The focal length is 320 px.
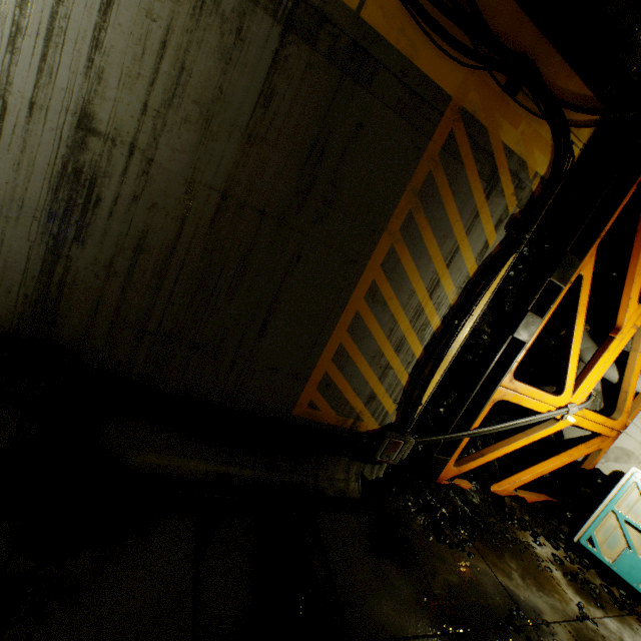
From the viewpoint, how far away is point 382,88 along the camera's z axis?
11.1ft

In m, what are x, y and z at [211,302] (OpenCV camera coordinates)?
(-1.25, -0.20, 3.70)

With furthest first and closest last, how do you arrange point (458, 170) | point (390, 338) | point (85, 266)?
point (390, 338), point (458, 170), point (85, 266)

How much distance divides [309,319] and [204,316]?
4.19 ft

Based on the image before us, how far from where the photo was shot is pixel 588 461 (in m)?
7.77

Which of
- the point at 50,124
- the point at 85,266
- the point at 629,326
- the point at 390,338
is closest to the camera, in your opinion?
the point at 50,124

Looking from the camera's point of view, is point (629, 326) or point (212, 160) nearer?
point (212, 160)

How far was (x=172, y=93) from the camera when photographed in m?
2.91

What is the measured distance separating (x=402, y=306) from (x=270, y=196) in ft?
7.42

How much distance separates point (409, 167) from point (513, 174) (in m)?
1.55

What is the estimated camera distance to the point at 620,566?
609 cm

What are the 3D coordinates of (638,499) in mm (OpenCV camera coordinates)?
(6302, 3543, 6352)

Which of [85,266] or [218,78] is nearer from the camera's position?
[218,78]

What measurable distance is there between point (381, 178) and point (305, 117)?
3.46 feet

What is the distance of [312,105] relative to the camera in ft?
10.7

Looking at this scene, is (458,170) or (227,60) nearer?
(227,60)

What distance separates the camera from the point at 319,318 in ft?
13.7

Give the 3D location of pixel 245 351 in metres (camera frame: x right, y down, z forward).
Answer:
(-0.94, 0.38, 4.04)

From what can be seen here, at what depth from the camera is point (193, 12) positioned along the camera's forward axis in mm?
2754

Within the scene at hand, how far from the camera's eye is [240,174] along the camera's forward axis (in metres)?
3.30

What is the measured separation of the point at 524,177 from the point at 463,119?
1.25 m

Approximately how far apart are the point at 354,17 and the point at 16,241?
3839 millimetres

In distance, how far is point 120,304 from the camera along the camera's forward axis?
3.43 m
